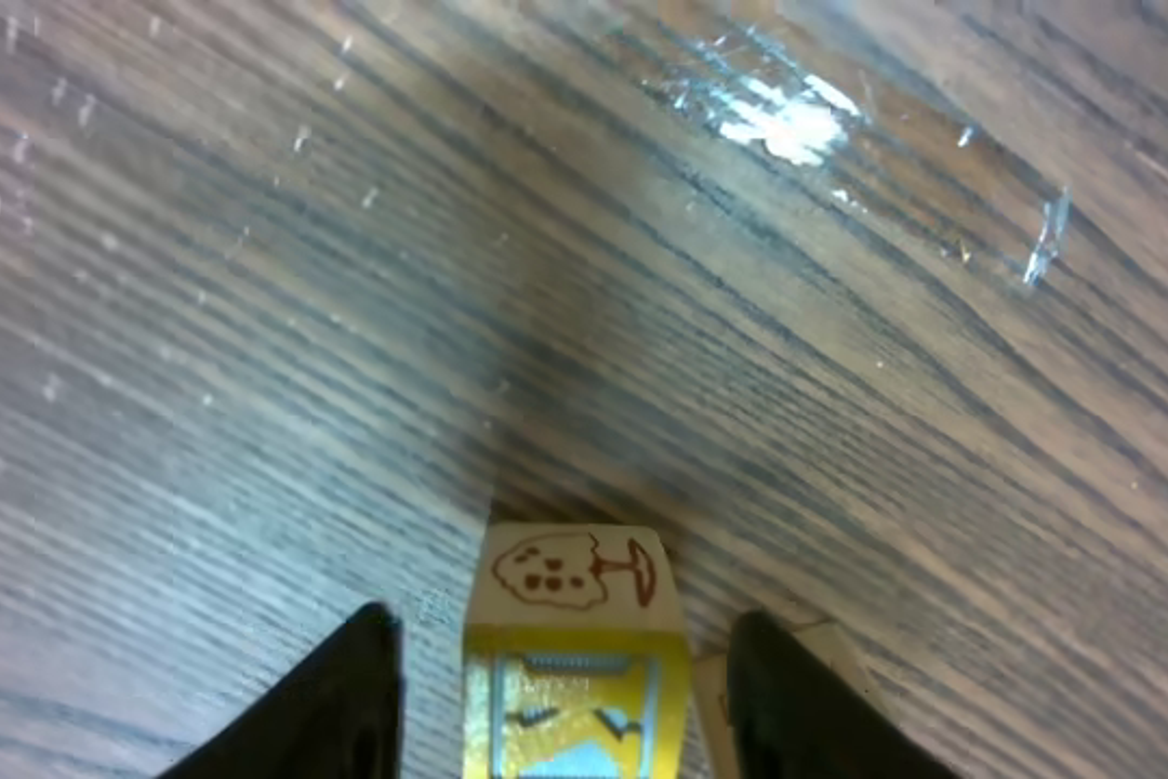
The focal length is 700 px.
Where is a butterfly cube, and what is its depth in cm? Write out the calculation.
Pixel: (576, 648)
Opposite edges: (463, 651), (688, 651)
Size in pixels = 688 - 463 = 225 px
Real size ≈ 3.0 cm
Distance from the camera = focal length · real size / size in pixels = 700 · 3.0 / 225 = 9.3 cm
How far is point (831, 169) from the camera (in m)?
0.11
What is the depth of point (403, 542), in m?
0.12
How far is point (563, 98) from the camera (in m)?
0.10
